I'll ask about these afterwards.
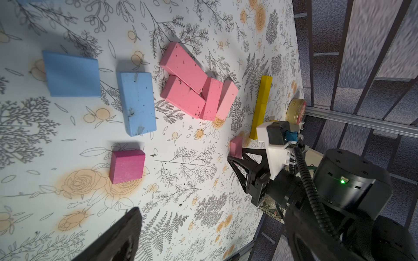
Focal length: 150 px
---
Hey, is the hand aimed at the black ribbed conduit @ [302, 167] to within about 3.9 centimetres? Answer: no
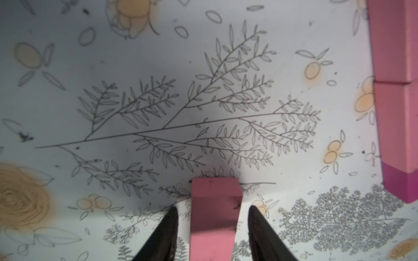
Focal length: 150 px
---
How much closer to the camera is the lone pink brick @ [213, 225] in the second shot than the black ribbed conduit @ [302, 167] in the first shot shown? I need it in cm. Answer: 6.8 centimetres
